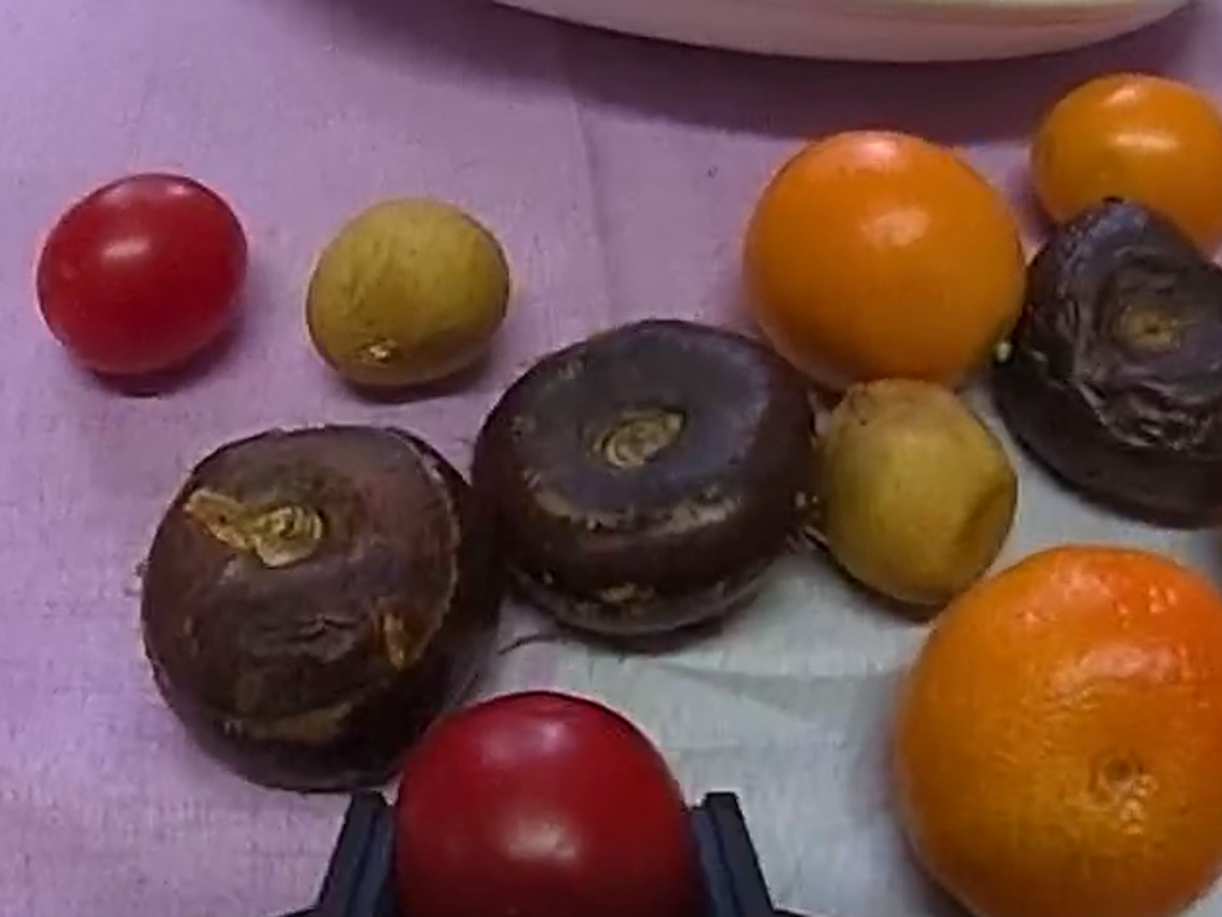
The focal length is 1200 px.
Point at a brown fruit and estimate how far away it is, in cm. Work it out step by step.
Location: (309, 599)
Edge pixels: (194, 735), (435, 451)
Apparent span = √((435 - 194)² + (735 - 451)²) = 372 px
Real span ≈ 4.2 cm
Depth = focal length × real span / apparent span = 1200 × 4.2 / 372 = 13.5 cm
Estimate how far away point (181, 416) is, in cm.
16.4
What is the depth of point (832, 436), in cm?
14.3
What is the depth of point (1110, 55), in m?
0.223
